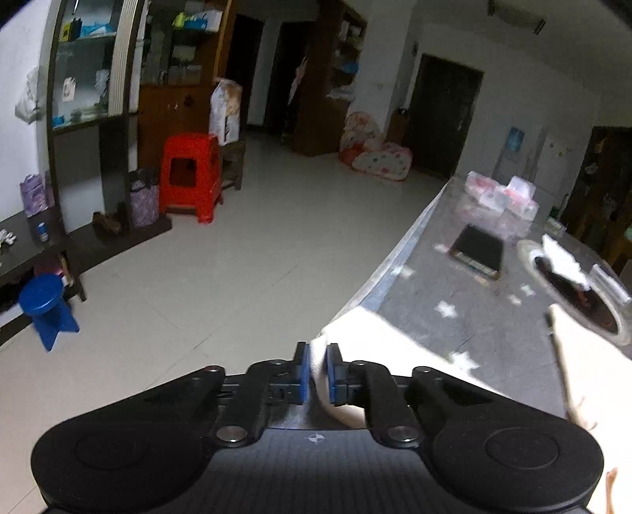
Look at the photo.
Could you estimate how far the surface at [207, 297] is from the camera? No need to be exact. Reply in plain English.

I'd estimate 4 feet.

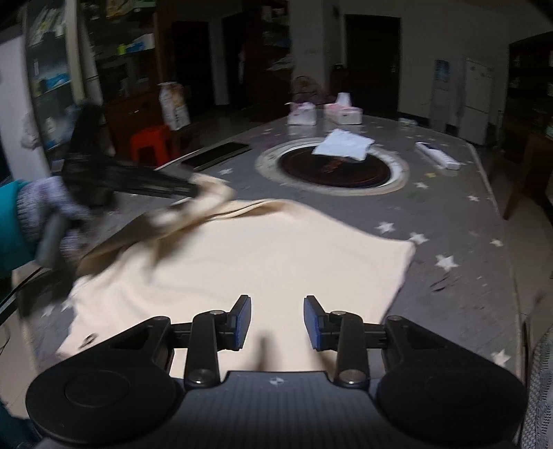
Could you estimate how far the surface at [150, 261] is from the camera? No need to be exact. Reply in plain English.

I'd estimate 1 foot.

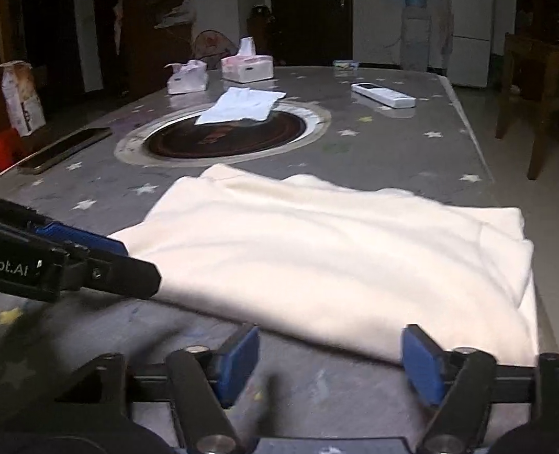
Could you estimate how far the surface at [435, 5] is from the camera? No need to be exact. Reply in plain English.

I'd estimate 13 feet.

